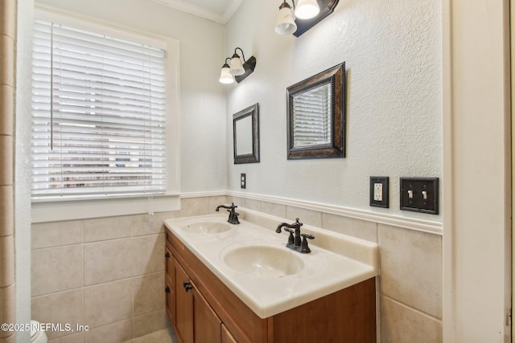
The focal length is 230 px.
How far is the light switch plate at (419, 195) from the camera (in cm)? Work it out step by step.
Opposite edges: (399, 195), (439, 195)
Real size ≈ 13.9 cm
Size in pixels = 439 − 399 = 40 px
Depth = focal length × real size ÷ size in pixels = 230 × 13.9 ÷ 40 = 79.9 cm
